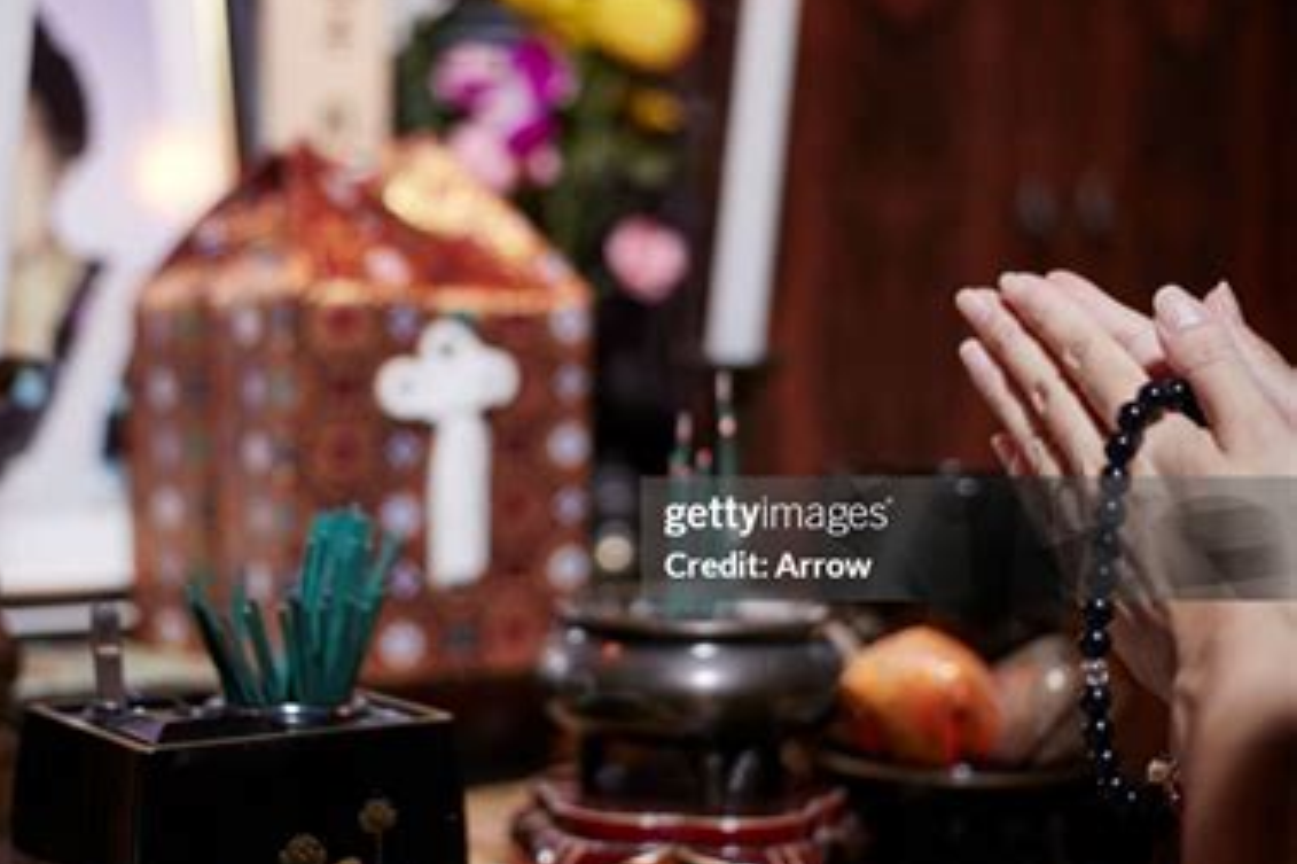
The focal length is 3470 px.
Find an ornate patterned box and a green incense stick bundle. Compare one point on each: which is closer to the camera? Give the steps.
Ornate patterned box: at (366, 404), depth ≈ 150.0 cm
Green incense stick bundle: at (301, 621), depth ≈ 123.3 cm
Comparison: 123.3 < 150.0
Closer to the camera: green incense stick bundle
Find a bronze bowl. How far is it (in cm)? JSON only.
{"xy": [686, 697], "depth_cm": 128.9}
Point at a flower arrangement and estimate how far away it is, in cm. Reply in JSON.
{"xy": [562, 104], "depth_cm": 197.2}
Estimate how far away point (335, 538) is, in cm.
126.0
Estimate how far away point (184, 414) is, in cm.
155.5
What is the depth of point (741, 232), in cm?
144.2
